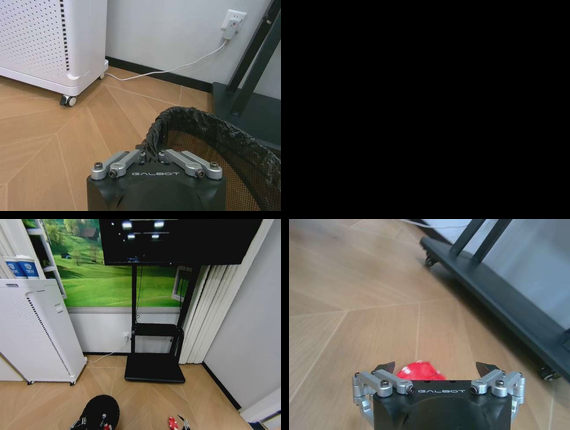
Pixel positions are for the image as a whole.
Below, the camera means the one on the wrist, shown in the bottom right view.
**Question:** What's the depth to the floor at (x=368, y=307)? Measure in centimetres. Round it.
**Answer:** approx. 34 cm

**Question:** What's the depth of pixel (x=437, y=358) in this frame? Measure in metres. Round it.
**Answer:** approx. 0.34 m

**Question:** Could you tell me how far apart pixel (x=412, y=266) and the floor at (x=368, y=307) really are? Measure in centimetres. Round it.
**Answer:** approx. 33 cm

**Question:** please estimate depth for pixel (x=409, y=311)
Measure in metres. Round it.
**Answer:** approx. 0.40 m

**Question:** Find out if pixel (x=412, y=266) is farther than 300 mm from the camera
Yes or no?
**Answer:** yes

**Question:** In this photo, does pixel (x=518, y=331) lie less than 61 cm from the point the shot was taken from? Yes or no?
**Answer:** yes

